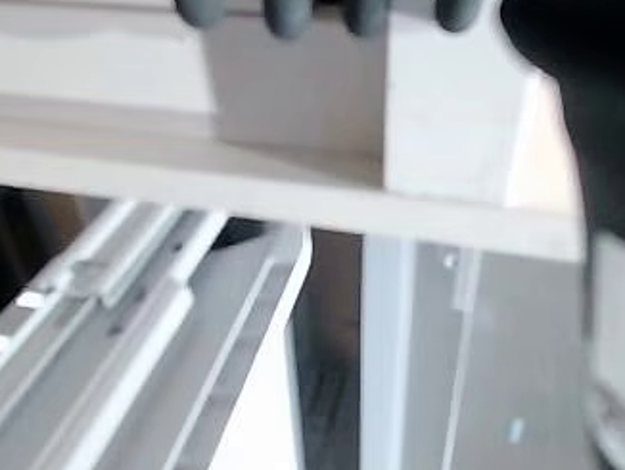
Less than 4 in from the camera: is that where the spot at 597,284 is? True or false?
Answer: true
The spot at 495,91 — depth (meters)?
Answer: around 0.123 m
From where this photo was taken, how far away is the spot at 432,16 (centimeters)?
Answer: around 12.2 cm
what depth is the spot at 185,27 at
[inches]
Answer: around 6.3 in
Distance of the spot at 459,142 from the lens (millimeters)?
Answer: around 133 mm
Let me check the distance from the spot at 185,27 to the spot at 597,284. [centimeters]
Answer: around 13.0 cm
